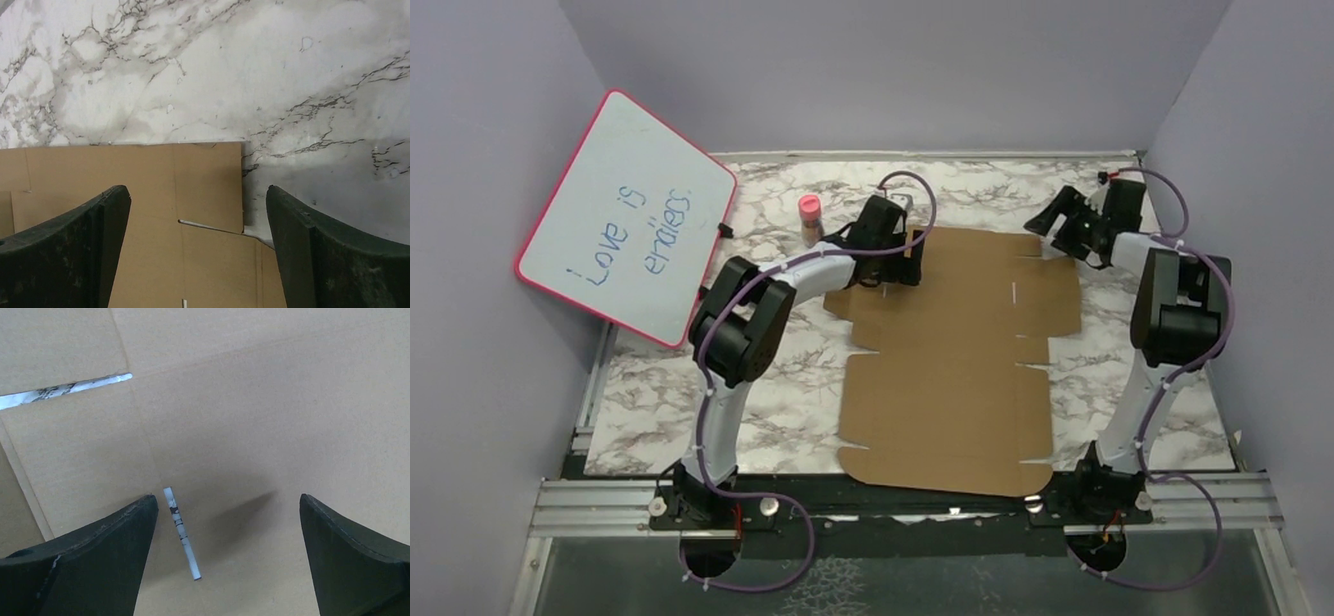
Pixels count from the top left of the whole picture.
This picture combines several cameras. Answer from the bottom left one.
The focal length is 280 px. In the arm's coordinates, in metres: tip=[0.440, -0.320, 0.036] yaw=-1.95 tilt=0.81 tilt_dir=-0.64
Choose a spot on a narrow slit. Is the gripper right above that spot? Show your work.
Narrow slit: pixel (181, 532)
Spot straight below the gripper: (221, 495)
Offset right in the picture ≈ -0.024 m
Offset up in the picture ≈ -0.021 m
Picture right, in the arm's axes = (cos(yaw), sin(yaw)) = (cos(-1.95), sin(-1.95)) = (-0.370, -0.929)
Picture up, in the arm's axes = (-sin(yaw), cos(yaw)) = (0.929, -0.370)
Move = offset right × picture right + offset up × picture up = -0.024 × (-0.370, -0.929) + (-0.021) × (0.929, -0.370) = (-0.011, 0.030) m
New position = tip + move = (0.440, -0.320) + (-0.011, 0.030) = (0.429, -0.290) m
Length of the move = √((-0.011)² + 0.030²) = 0.032 m
Lined up (within 0.02 m)? 0.032 ≥ 0.02, so no
